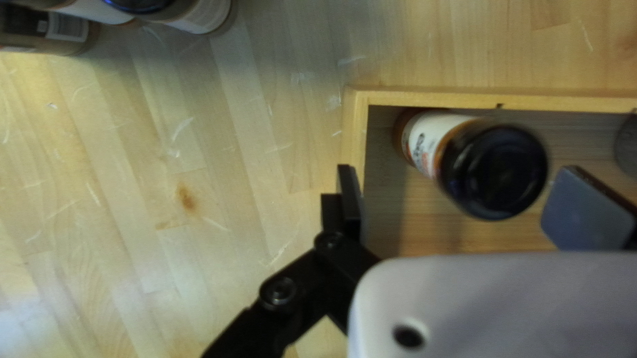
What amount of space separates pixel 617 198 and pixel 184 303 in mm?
305

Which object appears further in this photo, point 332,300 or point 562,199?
point 562,199

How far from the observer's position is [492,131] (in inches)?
5.84

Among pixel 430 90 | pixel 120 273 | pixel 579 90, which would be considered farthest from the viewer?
pixel 120 273

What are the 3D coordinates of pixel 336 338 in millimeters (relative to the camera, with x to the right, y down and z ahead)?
(23, 154, 324)

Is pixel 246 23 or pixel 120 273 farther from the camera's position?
pixel 120 273

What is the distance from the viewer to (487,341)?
6.7 centimetres

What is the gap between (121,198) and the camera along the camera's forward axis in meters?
0.276

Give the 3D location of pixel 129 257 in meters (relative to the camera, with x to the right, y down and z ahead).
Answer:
(-0.152, 0.070, 0.291)

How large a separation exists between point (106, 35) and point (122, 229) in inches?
5.85

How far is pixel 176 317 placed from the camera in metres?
0.310

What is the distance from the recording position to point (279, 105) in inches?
10.20

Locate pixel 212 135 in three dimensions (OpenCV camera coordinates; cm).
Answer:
(-7.5, -2.9, 26.4)

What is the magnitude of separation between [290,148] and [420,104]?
0.111m

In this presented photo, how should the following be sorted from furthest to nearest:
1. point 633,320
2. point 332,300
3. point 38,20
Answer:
1. point 38,20
2. point 332,300
3. point 633,320

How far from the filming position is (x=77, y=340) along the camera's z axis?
313 millimetres

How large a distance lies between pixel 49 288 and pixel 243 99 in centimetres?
23.4

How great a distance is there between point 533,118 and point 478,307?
236mm

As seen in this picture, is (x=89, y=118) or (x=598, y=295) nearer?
(x=598, y=295)

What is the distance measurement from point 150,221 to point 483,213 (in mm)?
244

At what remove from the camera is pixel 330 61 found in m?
0.251

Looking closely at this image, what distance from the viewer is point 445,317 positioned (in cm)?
7.5

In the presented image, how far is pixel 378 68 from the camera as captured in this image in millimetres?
254
